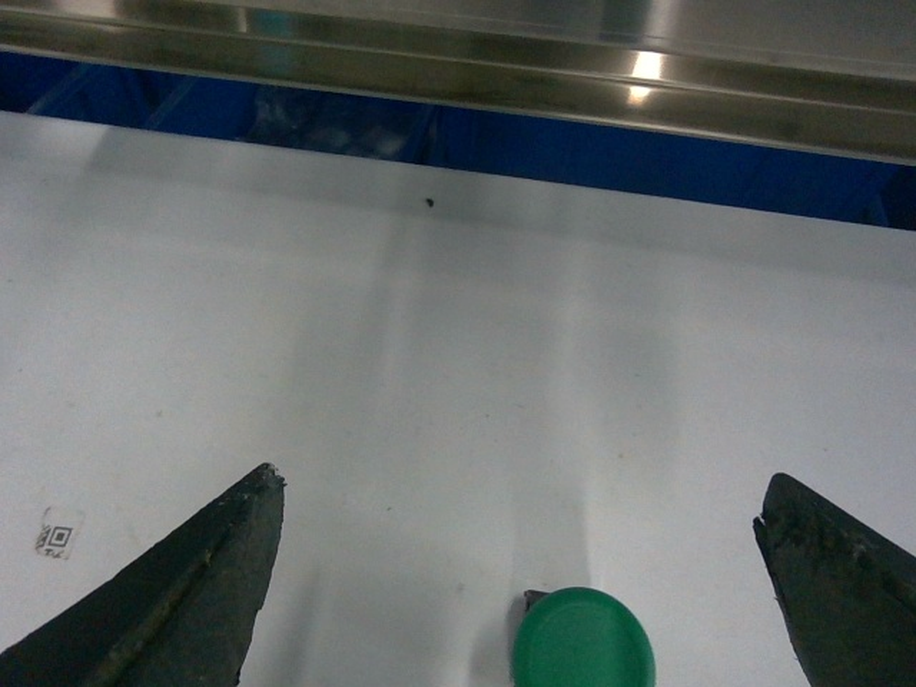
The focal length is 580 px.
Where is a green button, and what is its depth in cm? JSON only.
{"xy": [586, 640], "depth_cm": 15.4}
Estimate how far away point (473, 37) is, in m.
0.229
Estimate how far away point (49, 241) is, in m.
0.311
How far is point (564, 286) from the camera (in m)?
0.299
